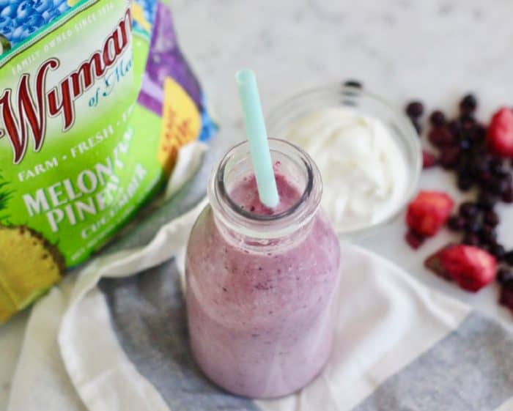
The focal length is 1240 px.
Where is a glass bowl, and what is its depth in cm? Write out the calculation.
Location: (363, 107)
Endpoints: (305, 91), (418, 183)
Apparent span = √((418 - 305)² + (183 - 91)²) = 146 px
Real span ≈ 8.5 cm
Distance = focal length × real span / apparent span = 1240 × 8.5 / 146 = 72.2 cm
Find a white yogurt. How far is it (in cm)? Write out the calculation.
Location: (352, 165)
Endpoints: (319, 111), (386, 217)
Apparent span = √((386 - 319)² + (217 - 111)²) = 125 px
Real span ≈ 6.9 cm
Distance = focal length × real span / apparent span = 1240 × 6.9 / 125 = 68.4 cm
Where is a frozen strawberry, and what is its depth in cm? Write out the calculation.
Location: (464, 266)
Endpoints: (427, 258), (495, 272)
Apparent span = √((495 - 427)² + (272 - 258)²) = 69 px
Real span ≈ 3.7 cm
Distance = focal length × real span / apparent span = 1240 × 3.7 / 69 = 66.5 cm
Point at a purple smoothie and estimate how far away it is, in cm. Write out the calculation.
Location: (261, 299)
Endpoints: (259, 395), (278, 173)
Apparent span = √((278 - 259)² + (395 - 173)²) = 223 px
Real span ≈ 10.2 cm
Distance = focal length × real span / apparent span = 1240 × 10.2 / 223 = 56.7 cm
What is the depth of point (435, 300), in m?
0.640
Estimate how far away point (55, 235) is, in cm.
63.1
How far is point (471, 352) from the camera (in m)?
0.623
